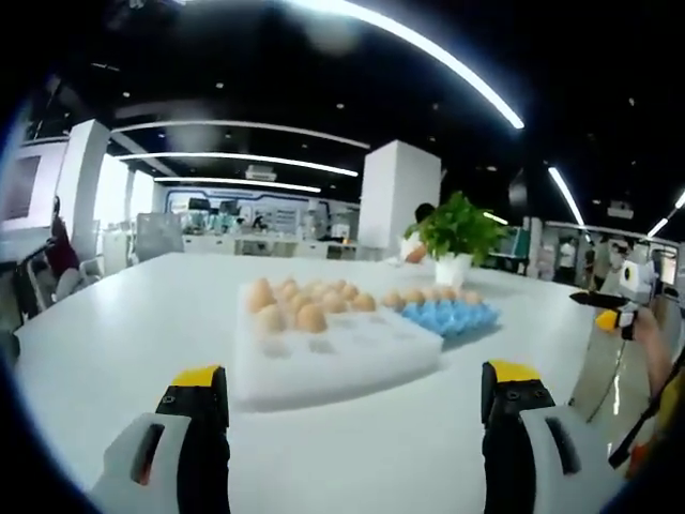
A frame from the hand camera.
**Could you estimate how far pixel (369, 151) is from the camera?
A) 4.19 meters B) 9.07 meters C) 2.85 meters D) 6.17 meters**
A) 4.19 meters

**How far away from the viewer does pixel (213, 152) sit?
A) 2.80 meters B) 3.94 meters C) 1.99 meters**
B) 3.94 meters

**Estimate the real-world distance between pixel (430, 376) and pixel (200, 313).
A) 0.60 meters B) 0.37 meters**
B) 0.37 meters

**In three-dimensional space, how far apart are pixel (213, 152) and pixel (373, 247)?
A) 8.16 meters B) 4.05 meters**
B) 4.05 meters

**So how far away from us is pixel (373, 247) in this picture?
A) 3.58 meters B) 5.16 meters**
A) 3.58 meters

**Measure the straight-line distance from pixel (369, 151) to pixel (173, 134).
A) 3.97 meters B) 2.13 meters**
A) 3.97 meters

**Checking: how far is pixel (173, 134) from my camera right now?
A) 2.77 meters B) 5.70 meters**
A) 2.77 meters

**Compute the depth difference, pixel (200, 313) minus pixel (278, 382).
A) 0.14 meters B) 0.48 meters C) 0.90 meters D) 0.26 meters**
A) 0.14 meters

